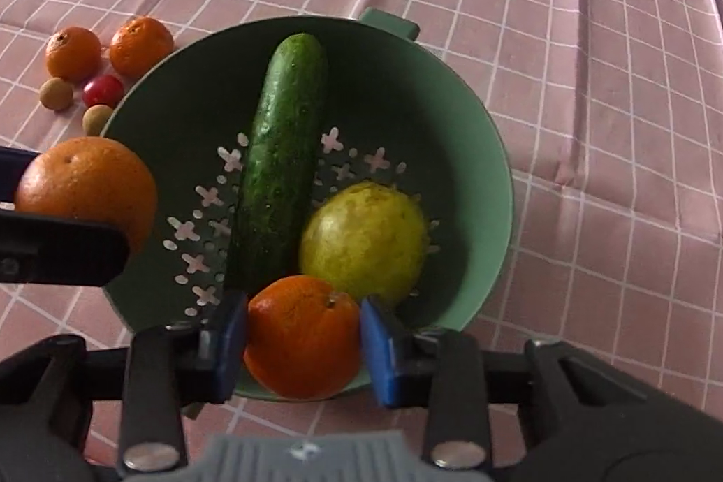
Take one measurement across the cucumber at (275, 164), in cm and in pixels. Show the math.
Physical size ≈ 3.5 cm
Edge pixels: (245, 158), (315, 172)
Apparent size = √((315 − 245)² + (172 − 158)²) = 71 px
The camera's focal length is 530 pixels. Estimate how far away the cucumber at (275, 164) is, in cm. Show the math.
Depth = focal length × physical size / apparent size = 530 × 3.5 / 71 = 26.1 cm
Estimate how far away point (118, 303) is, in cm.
20.0
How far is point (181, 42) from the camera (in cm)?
37.2
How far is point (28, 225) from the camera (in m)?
0.109
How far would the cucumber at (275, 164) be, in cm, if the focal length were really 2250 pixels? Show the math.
Depth = focal length × physical size / apparent size = 2250 × 3.5 / 71 = 110.9 cm
